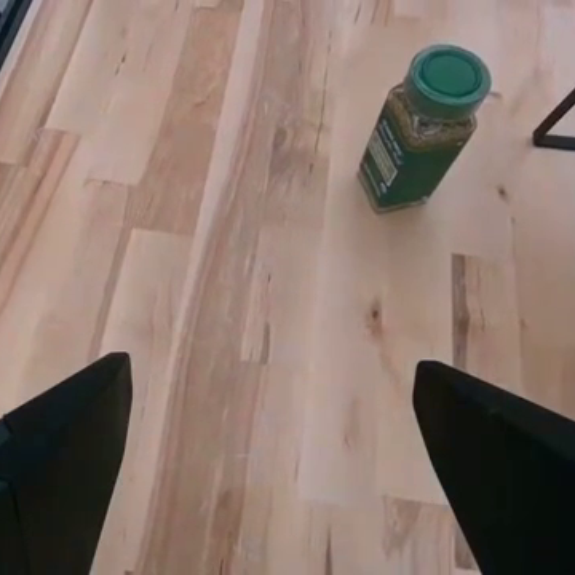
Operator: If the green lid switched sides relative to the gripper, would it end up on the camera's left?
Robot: yes
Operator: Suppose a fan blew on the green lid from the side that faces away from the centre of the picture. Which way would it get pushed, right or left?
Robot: left
